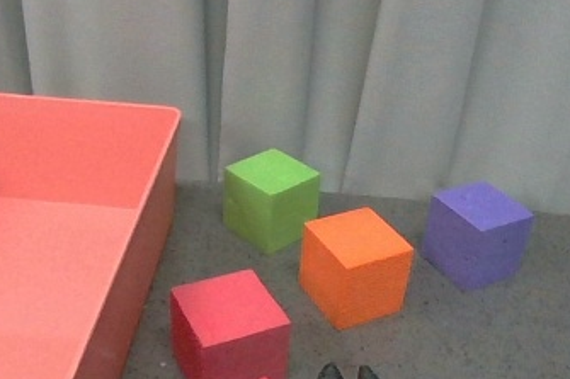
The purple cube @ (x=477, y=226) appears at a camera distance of 53 cm.
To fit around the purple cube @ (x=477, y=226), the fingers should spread 8 cm.
